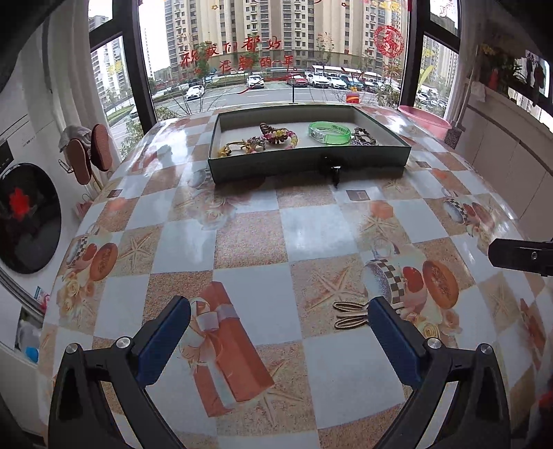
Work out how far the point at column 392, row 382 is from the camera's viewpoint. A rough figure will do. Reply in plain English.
The distance between the lens and the point at column 392, row 382 is 11 centimetres.
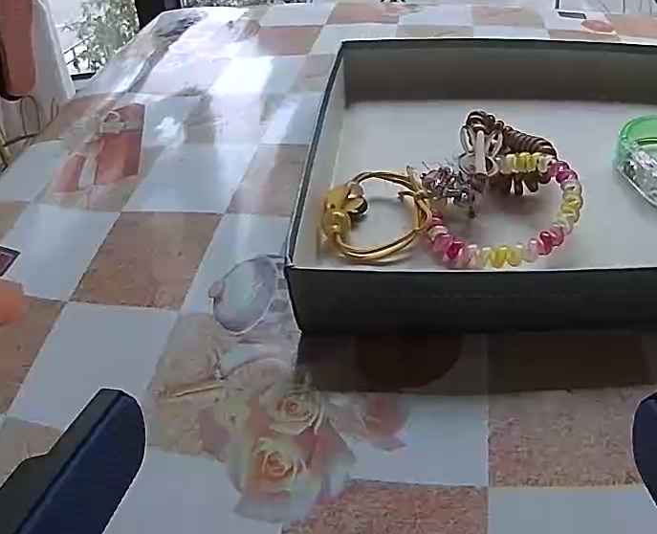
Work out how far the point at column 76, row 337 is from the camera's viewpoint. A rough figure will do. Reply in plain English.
The distance between the lens and the point at column 76, row 337 is 24 centimetres.
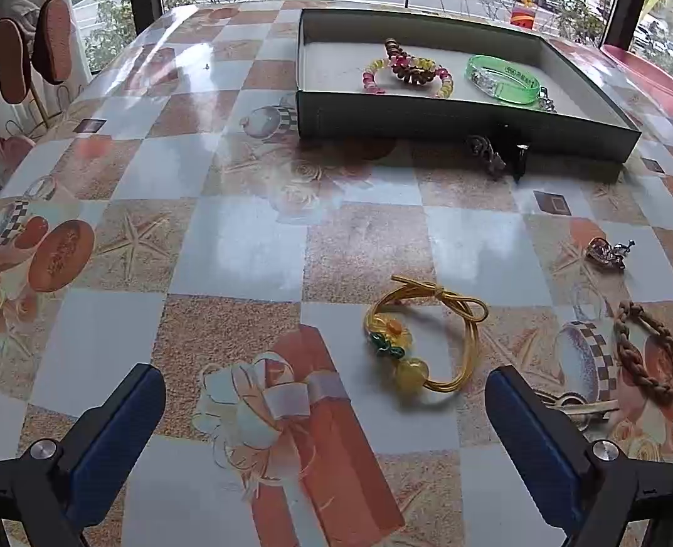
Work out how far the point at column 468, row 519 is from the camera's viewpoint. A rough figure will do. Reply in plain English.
The distance between the lens and the point at column 468, row 519 is 12 centimetres.
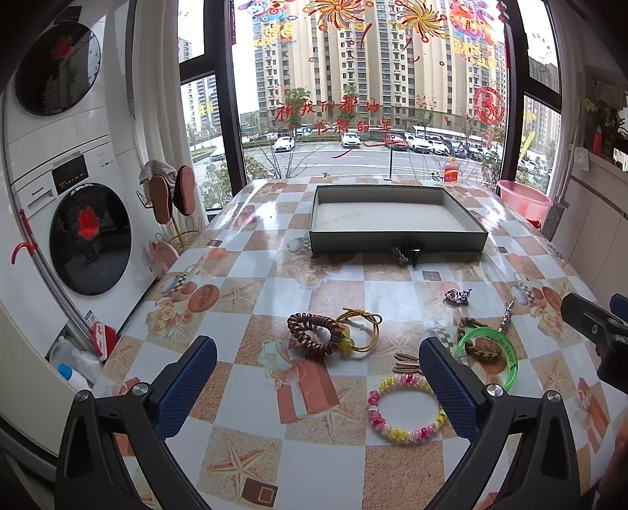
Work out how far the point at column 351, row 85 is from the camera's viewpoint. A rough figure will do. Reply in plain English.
The distance between the lens and the point at column 351, row 85 is 102 centimetres.
